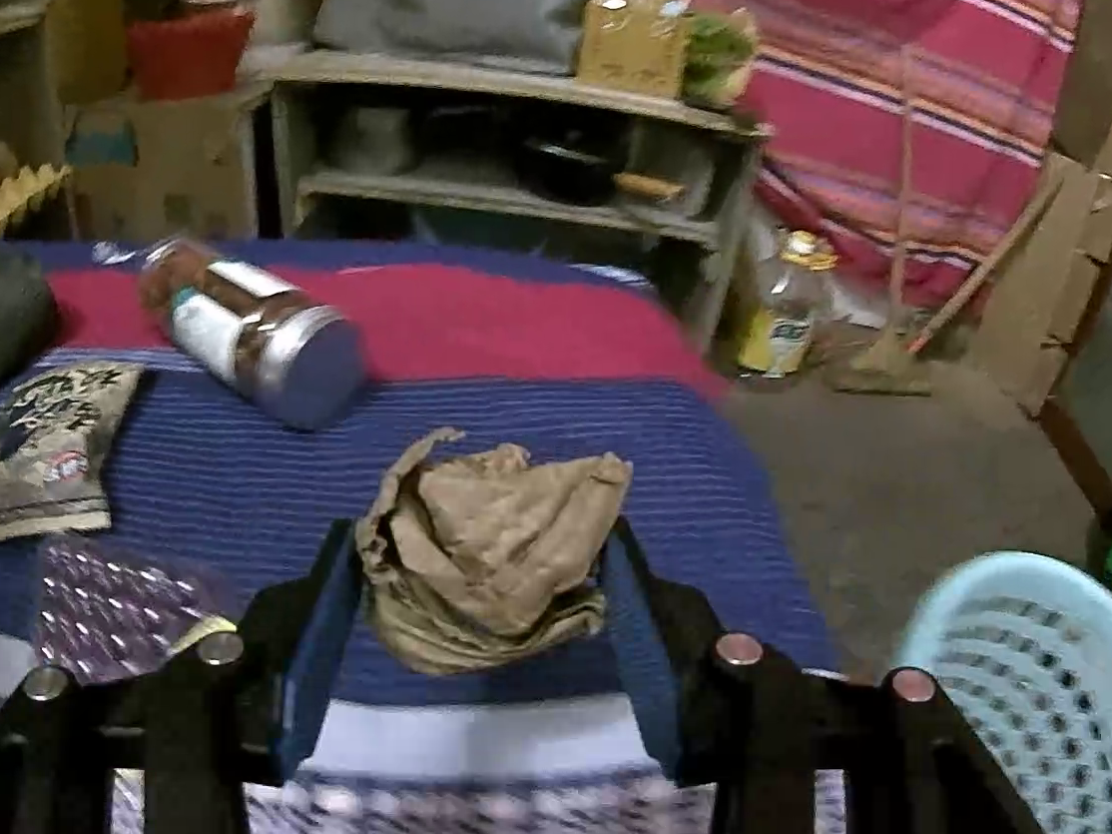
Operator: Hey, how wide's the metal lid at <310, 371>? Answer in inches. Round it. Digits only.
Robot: 2
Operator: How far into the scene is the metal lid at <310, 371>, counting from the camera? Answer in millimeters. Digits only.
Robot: 270
